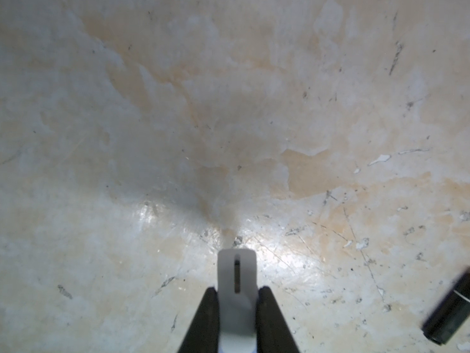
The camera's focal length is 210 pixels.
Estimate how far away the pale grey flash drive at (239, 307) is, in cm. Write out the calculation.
Actual size ≈ 1.4 cm
Opposite edges: (219, 307), (255, 307)
Size in pixels = 255 - 219 = 36 px
Distance from the camera = focal length × actual size / size in pixels = 210 × 1.4 / 36 = 8.2 cm
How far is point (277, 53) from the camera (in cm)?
11.7
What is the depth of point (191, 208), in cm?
13.2
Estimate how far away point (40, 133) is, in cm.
11.6
